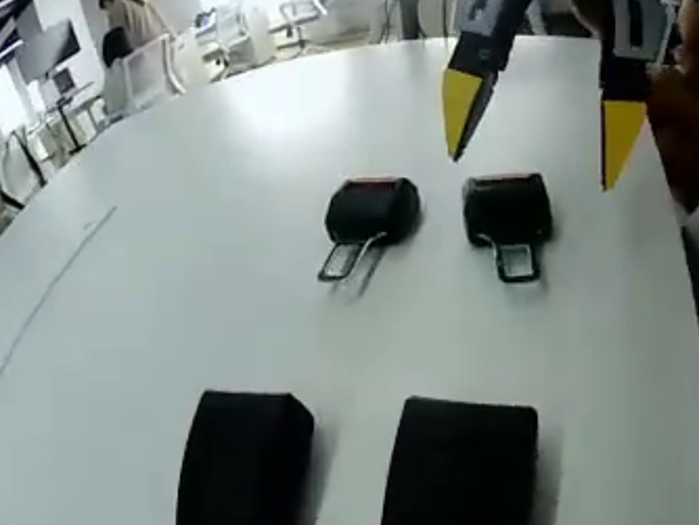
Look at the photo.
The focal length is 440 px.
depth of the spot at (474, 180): 0.24 metres
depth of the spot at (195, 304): 0.27 metres
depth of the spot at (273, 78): 0.67 metres
